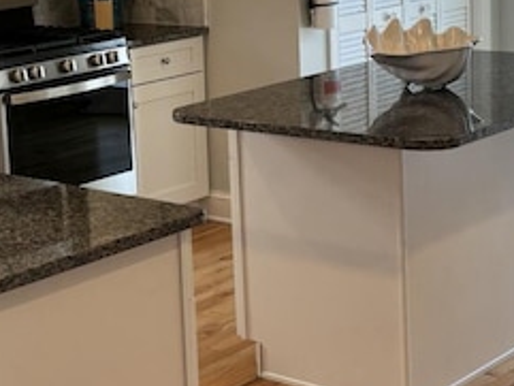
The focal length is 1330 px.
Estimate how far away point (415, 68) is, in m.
4.008
